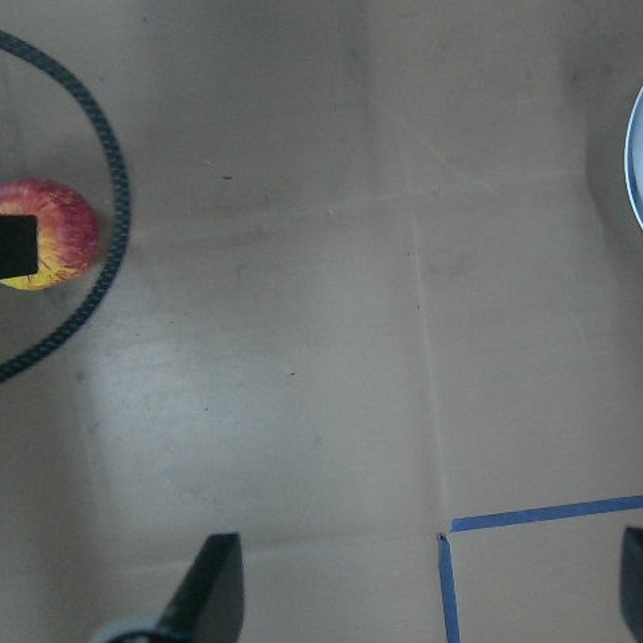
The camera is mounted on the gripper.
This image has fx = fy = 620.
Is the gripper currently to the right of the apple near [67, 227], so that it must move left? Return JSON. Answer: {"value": true}
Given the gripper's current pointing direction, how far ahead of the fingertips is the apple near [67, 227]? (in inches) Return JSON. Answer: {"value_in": 8.8}
